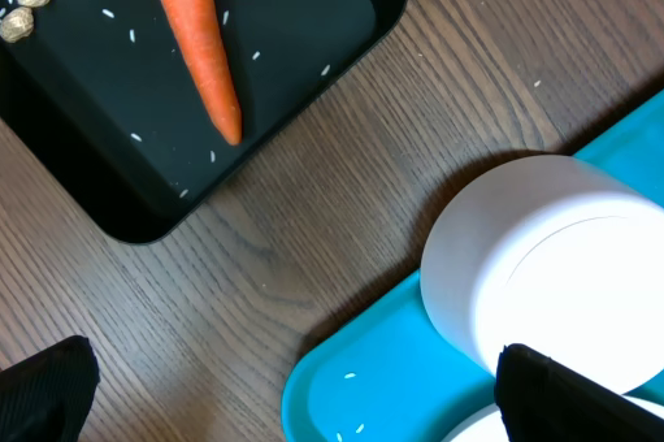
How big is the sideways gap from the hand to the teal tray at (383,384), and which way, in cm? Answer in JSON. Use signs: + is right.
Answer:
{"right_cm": 5.1}
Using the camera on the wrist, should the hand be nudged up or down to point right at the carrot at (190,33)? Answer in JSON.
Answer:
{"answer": "up"}
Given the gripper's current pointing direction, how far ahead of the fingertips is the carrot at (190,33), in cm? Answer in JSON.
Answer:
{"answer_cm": 15.3}
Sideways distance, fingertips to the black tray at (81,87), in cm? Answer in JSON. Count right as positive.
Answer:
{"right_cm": -12.2}
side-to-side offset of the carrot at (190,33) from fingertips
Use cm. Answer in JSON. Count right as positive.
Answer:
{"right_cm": -5.2}
